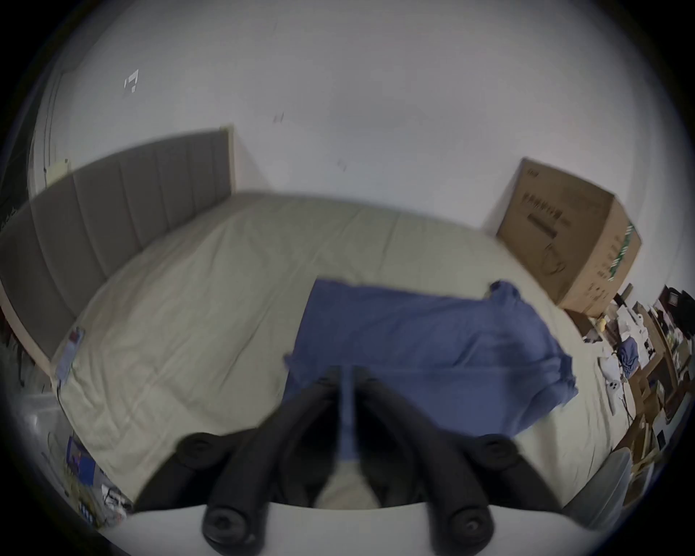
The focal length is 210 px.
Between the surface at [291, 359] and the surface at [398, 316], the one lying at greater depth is the surface at [398, 316].
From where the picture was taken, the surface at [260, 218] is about 67.8 centimetres away.
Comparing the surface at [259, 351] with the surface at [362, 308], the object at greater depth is the surface at [362, 308].
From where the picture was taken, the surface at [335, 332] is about 34.0 centimetres away.
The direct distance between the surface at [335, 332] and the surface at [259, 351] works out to 12.9 centimetres.
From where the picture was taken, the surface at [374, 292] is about 43.6 centimetres away.
